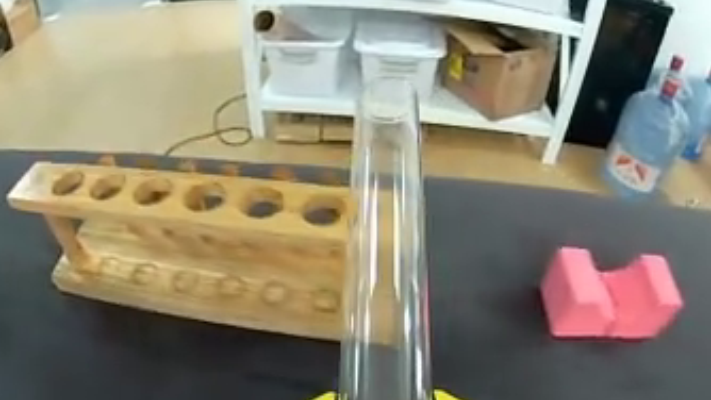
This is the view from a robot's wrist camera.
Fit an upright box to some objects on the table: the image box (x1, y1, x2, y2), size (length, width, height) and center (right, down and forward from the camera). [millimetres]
1. pink foam block: [541, 247, 615, 338], [41, 38, 38], [136, 60, 248] mm

